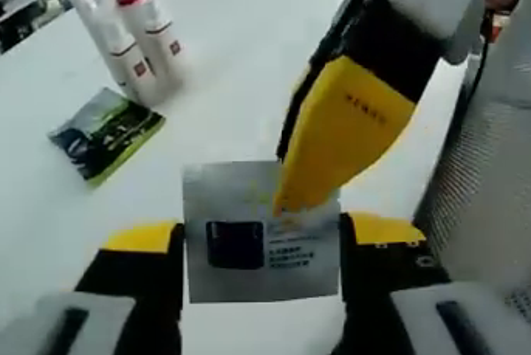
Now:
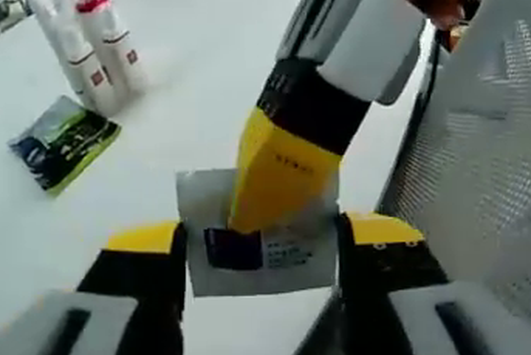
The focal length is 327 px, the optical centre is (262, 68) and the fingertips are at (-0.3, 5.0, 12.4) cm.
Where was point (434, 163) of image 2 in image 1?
[478, 154]
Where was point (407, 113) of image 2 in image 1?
[452, 106]
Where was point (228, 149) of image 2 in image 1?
[272, 139]
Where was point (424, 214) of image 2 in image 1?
[468, 206]
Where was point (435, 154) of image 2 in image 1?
[479, 145]
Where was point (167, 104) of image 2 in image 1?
[211, 95]
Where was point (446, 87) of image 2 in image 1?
[489, 79]
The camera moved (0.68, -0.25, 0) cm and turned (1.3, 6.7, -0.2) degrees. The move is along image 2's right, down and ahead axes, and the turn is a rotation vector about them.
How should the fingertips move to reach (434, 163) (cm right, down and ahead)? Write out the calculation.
Match in image 1: (478, 154)
Lens distortion: too large to triangulate
Depth ≈ 22.4 cm
Right of the camera ≈ 13.5 cm
Down from the camera ≈ 7.5 cm
Offset = (right, down, depth) − fingertips = (13.5, 7.5, 22.4) − (-0.3, 5.0, 12.4) = (13.8, 2.5, 10.0) cm
Would closing now pinch that exact spot? no
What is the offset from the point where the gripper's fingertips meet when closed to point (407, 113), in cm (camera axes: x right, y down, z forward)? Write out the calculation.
Match in image 1: (452, 106)
Lens distortion: too large to triangulate
Depth ≈ 28.9 cm
Right of the camera ≈ 13.9 cm
Down from the camera ≈ 4.3 cm
Offset = (right, down, depth) − fingertips = (13.9, 4.3, 28.9) − (-0.3, 5.0, 12.4) = (14.2, -0.7, 16.5) cm
Would closing now pinch that exact spot? no
